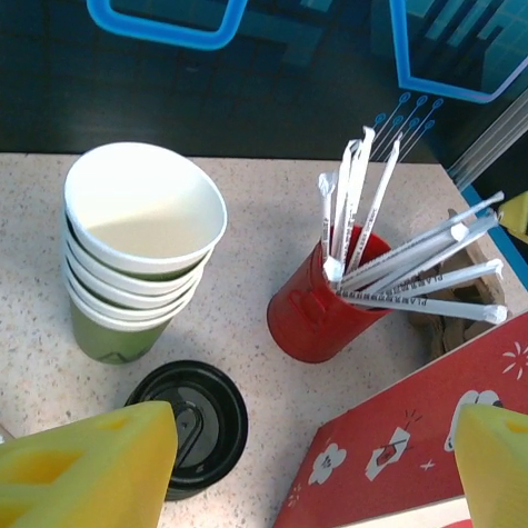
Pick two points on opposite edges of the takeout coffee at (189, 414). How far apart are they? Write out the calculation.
True span ≈ 8.9 cm
Edges: (168, 362), (217, 480)
Apparent span = sqrt((217 - 168)^2 + (480 - 362)^2) = 128 px
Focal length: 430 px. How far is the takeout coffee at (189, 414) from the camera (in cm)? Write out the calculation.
Distance = focal length * true span / apparent span = 430 * 8.9 / 128 = 29.9 cm
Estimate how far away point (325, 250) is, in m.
0.374
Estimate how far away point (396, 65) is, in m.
0.544
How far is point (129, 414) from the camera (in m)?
0.083
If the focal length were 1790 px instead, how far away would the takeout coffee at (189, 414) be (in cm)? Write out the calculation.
Distance = focal length * true span / apparent span = 1790 * 8.9 / 128 = 124.5 cm
